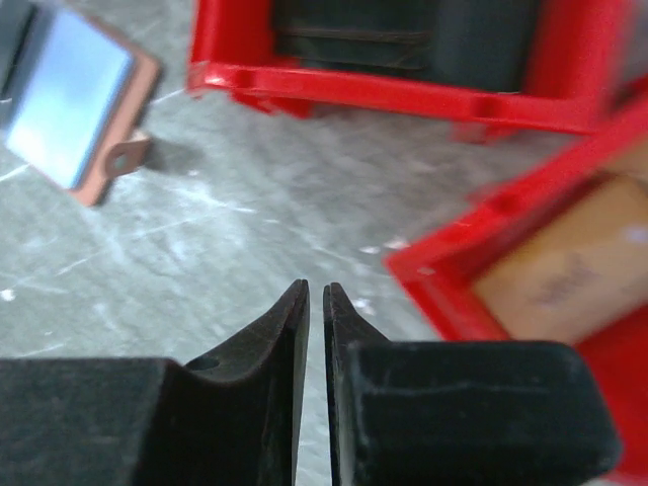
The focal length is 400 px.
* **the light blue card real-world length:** 3.8 inches
